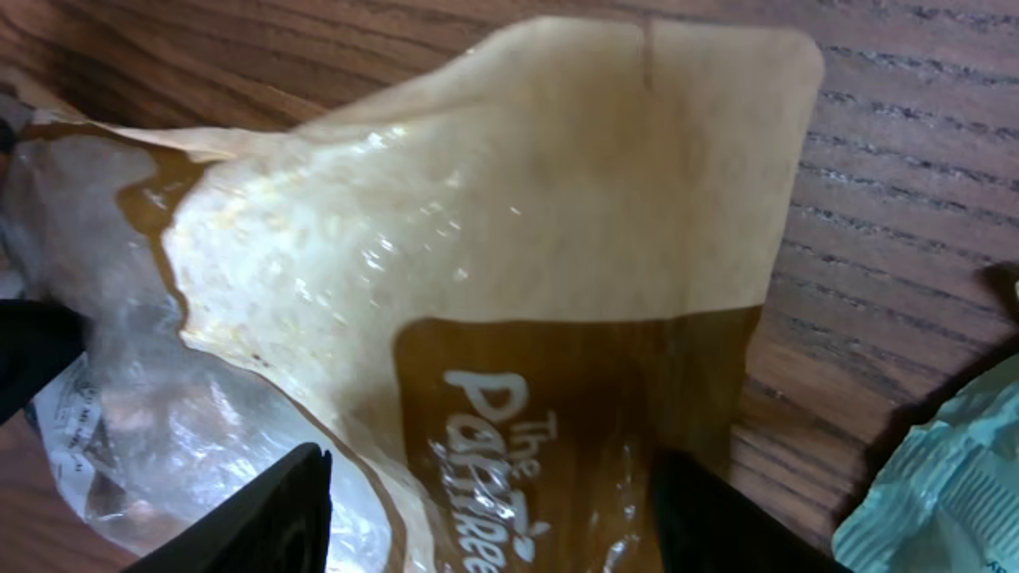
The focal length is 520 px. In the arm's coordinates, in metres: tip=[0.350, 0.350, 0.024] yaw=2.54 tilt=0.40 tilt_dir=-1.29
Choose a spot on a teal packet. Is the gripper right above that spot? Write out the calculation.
Teal packet: at (932, 524)
Going straight down, the gripper lands at: (524, 439)
Offset right in the image: about 0.072 m
Offset up in the image: about -0.004 m
Image right, in the arm's axes = (cos(yaw), sin(yaw)) = (cos(2.54), sin(2.54)) = (-0.824, 0.566)
Image up, in the arm's axes = (-sin(yaw), cos(yaw)) = (-0.566, -0.824)
Move = offset right * image right + offset up * image up = 0.072 * (-0.824, 0.566) + (-0.004) * (-0.566, -0.824) = (-0.057, 0.044) m
New position = tip + move = (0.350, 0.350) + (-0.057, 0.044) = (0.293, 0.394) m
Distance to move = sqrt((-0.057)^2 + 0.044^2) = 0.072 m
Lined up (within 0.02 m)? 0.072 >= 0.02, so no
